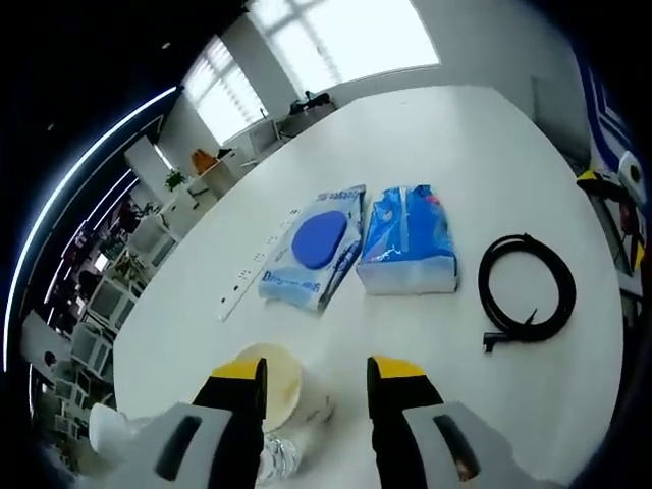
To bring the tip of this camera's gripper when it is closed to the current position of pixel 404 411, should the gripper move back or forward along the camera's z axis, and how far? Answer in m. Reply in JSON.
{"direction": "back", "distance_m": 0.067}

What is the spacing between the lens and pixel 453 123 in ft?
1.52

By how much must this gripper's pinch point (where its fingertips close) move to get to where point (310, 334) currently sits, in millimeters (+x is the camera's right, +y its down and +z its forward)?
(-11, 38, 115)

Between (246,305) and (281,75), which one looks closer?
(246,305)

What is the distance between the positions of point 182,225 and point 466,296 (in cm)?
296.6

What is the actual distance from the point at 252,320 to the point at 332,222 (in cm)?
19.2

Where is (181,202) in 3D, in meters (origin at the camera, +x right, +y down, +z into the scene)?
(-1.844, -0.740, 2.344)

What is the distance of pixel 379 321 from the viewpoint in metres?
0.21

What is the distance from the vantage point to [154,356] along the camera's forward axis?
0.34 meters

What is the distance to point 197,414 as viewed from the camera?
0.167 feet

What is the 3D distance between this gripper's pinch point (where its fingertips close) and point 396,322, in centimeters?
11.4

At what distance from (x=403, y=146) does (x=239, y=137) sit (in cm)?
337.3

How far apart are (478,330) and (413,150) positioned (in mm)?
430

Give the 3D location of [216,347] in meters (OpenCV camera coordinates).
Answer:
(-0.162, 0.138, 0.284)

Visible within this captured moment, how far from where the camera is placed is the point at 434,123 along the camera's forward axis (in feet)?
1.65

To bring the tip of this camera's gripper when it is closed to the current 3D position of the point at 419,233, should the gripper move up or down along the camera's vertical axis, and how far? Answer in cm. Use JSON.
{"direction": "up", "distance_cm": 7.4}

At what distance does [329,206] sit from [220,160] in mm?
2968

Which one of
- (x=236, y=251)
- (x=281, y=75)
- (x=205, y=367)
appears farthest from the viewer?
(x=281, y=75)

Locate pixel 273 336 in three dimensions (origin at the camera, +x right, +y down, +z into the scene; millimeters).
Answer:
(-61, 100, 257)

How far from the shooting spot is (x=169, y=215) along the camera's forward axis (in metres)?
2.16

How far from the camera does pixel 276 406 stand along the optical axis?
11.5 cm

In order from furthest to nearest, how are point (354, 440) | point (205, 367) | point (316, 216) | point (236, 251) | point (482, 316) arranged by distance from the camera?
point (236, 251)
point (316, 216)
point (205, 367)
point (482, 316)
point (354, 440)

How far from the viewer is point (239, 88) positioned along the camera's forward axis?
91.81 inches

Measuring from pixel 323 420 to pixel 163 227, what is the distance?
2603mm

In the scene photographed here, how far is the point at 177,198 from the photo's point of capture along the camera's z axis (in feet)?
7.46

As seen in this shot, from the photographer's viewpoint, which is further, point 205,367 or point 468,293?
point 205,367

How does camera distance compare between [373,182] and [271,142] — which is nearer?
[373,182]
